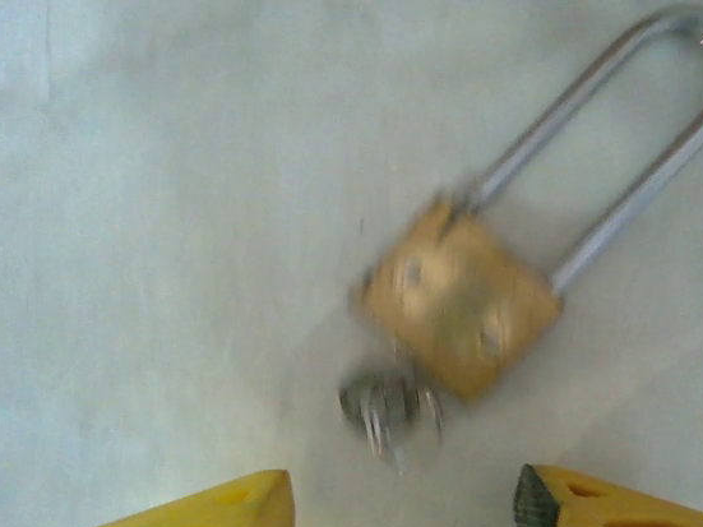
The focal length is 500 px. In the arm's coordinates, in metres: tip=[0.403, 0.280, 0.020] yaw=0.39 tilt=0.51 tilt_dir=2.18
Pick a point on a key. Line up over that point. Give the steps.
Key: at (389, 408)
Spot straight below the gripper: (409, 487)
Error right in the picture ≈ -0.003 m
Error up in the picture ≈ 0.015 m
Picture right, in the arm's axes = (cos(yaw), sin(yaw)) = (cos(0.39), sin(0.39)) = (0.925, 0.380)
Picture up, in the arm's axes = (-sin(yaw), cos(yaw)) = (-0.380, 0.925)
Move = error right × picture right + error up × picture up = -0.003 × (0.925, 0.380) + 0.015 × (-0.380, 0.925) = (-0.008, 0.013) m
Goal = tip + move = (0.403, 0.280) + (-0.008, 0.013) = (0.395, 0.293) m
Length of the move = √((-0.008)² + 0.013²) = 0.015 m
Lined up to begin with (within 0.02 m)? 0.015 < 0.02, so yes
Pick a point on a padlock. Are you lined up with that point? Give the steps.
Padlock: at (458, 308)
Spot straight below the gripper: (409, 487)
Error right in the picture ≈ 0.011 m
Error up in the picture ≈ 0.034 m
Picture right, in the arm's axes = (cos(yaw), sin(yaw)) = (cos(0.39), sin(0.39)) = (0.925, 0.380)
Picture up, in the arm's axes = (-sin(yaw), cos(yaw)) = (-0.380, 0.925)
Move = error right × picture right + error up × picture up = 0.011 × (0.925, 0.380) + 0.034 × (-0.380, 0.925) = (-0.003, 0.036) m
Goal = tip + move = (0.403, 0.280) + (-0.003, 0.036) = (0.400, 0.316) m
Length of the move = √((-0.003)² + 0.036²) = 0.036 m
Lined up (within 0.02 m)? 0.036 ≥ 0.02, so no
